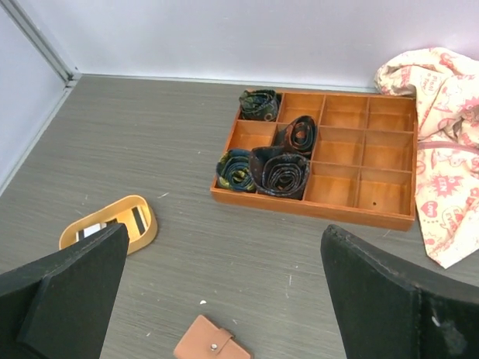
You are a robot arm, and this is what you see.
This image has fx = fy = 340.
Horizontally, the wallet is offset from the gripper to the left.
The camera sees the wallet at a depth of 50.9 cm.
